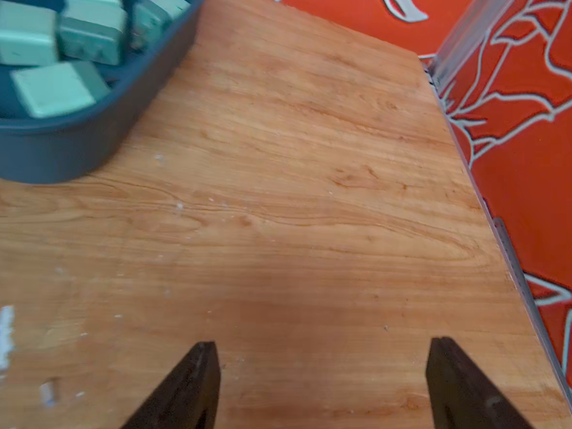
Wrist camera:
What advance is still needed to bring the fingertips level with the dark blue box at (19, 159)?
Roughly 0.094 meters.
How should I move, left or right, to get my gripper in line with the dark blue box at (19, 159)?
Left.
